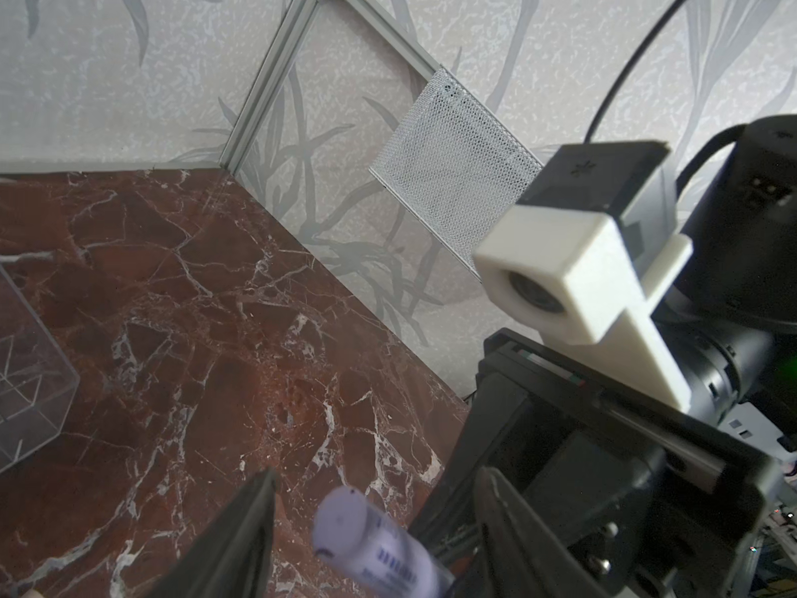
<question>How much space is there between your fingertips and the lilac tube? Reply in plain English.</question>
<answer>The Euclidean distance from the gripper fingertips to the lilac tube is 1.6 cm.</answer>
